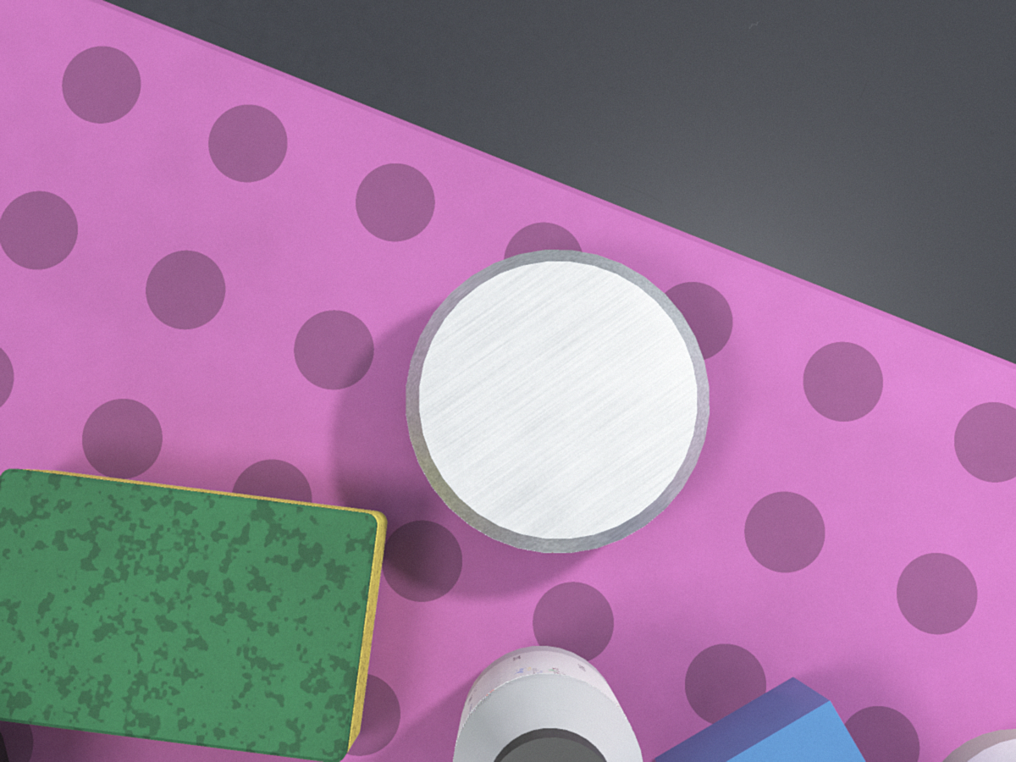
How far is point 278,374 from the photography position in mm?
432

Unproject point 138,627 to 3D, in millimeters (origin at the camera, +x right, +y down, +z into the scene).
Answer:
(-100, 67, 388)

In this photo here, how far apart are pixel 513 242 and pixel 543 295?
0.136 ft

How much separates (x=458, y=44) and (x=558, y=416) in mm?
907

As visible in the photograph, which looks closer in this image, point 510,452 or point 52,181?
point 510,452

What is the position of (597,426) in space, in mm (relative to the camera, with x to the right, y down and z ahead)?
(25, 13, 396)

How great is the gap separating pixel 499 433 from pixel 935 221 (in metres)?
0.932

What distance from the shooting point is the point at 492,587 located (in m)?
0.427

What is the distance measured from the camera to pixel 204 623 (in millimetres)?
388

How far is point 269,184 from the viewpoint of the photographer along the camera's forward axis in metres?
0.437

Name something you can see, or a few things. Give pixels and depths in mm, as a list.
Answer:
- can [557,401]: 397 mm

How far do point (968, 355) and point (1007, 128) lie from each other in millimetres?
888

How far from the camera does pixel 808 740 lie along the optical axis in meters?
0.376

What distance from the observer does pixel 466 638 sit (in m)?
0.426

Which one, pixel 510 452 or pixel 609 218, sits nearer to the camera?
pixel 510 452

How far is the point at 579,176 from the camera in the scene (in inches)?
48.82

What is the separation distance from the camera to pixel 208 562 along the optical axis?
38.9cm
